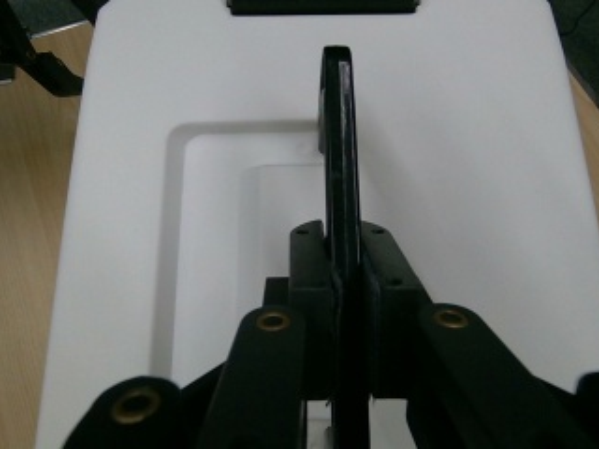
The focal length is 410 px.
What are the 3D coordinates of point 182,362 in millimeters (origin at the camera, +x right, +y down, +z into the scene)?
(-33, 39, 115)

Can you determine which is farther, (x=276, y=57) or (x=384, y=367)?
(x=276, y=57)

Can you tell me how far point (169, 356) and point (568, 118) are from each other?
0.147 meters

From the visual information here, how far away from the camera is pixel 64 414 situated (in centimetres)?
10.1

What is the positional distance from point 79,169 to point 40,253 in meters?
0.247

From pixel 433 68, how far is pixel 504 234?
0.064 meters

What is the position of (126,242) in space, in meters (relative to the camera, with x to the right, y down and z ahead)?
(-0.052, 0.005, 0.121)

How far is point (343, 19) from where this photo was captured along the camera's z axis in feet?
0.491

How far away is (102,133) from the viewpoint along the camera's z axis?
13.6 cm

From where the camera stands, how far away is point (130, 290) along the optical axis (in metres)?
0.115

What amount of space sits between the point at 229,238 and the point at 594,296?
0.107m

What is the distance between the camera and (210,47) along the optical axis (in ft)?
0.481

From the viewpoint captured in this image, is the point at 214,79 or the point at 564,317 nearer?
the point at 564,317

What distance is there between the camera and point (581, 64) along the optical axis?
1.250 meters

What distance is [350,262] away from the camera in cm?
8.6

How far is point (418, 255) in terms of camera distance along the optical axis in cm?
12.1

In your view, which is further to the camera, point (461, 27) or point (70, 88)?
point (70, 88)
